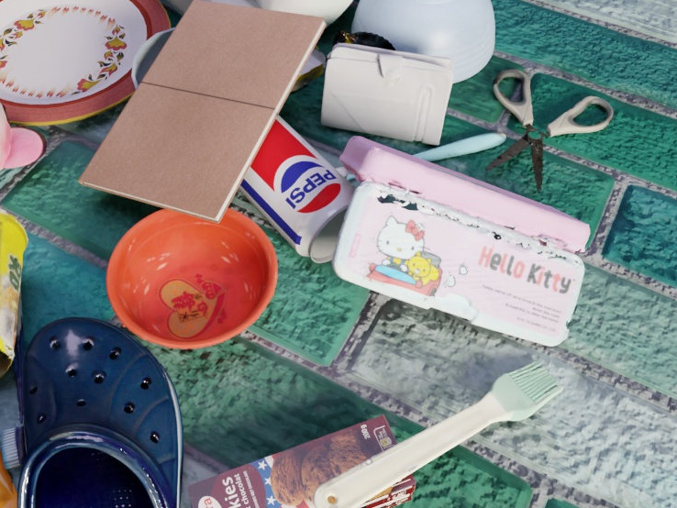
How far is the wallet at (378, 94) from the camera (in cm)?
76.1
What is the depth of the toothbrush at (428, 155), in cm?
75.7
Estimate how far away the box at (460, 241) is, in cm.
65.2
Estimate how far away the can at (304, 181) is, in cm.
70.3
